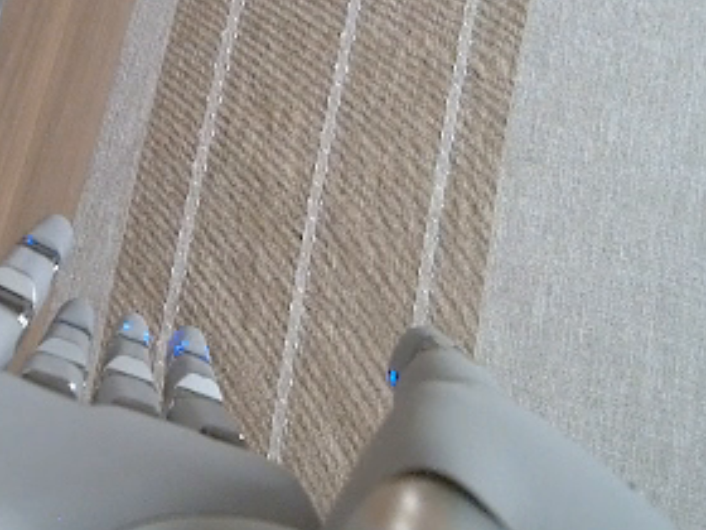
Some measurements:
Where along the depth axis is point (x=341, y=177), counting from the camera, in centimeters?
50.8 cm
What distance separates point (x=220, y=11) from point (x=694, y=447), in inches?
20.8 in
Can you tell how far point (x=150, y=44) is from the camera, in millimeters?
469 mm
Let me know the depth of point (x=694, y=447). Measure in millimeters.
579 mm
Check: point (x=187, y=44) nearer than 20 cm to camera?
No
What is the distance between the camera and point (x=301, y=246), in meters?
0.487 m
